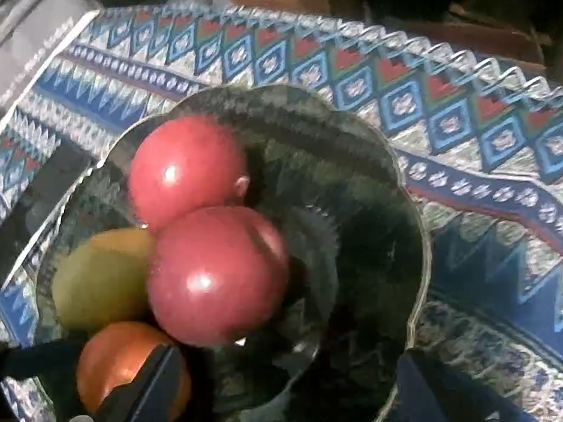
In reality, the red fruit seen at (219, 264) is 6.6 centimetres wide.
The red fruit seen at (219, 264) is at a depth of 15.5 centimetres.
